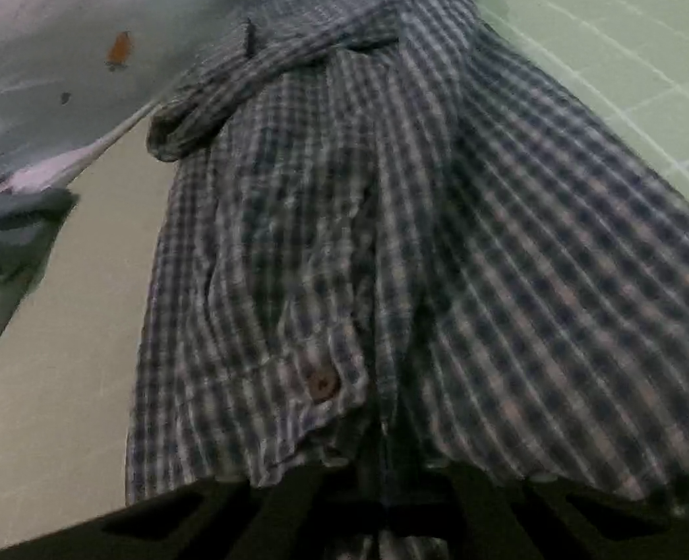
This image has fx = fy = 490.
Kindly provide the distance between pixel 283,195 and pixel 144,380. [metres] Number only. 0.131
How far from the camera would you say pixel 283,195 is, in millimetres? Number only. 246
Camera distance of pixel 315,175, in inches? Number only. 9.7
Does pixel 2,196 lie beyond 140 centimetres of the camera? no
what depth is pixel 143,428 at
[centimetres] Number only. 24.2
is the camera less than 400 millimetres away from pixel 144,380 yes
